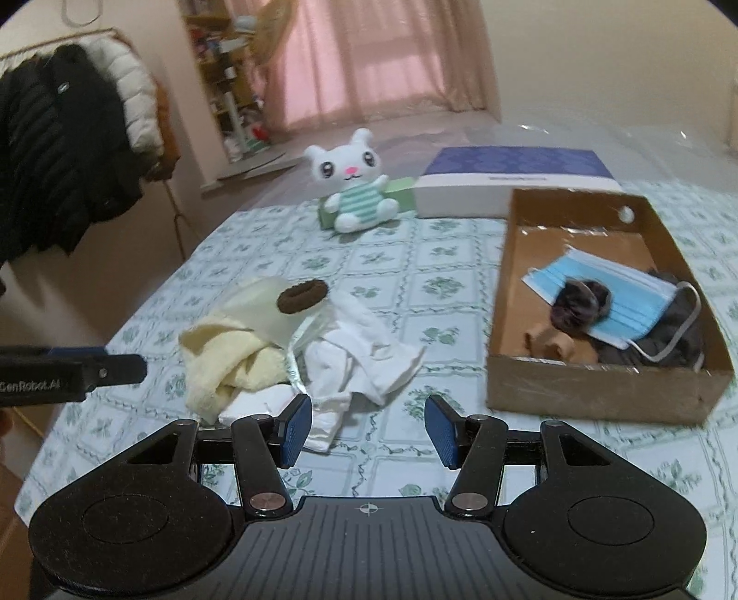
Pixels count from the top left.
### Which object lies further away from the lens, point [602, 111] or the cardboard box at [595, 393]?
point [602, 111]

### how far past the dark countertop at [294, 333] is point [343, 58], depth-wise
I can't spot any dark countertop.

### what depth is point [598, 64] at
82.6 cm

### How far from the camera would you say the white garment at [355, 365] is?
29.8 cm

### Can you tell how far the yellow towel is from the camera?
30.8 cm

### Find a white plush rabbit and give the pixel.
[353, 185]

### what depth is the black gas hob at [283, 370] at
I can't see the black gas hob here.

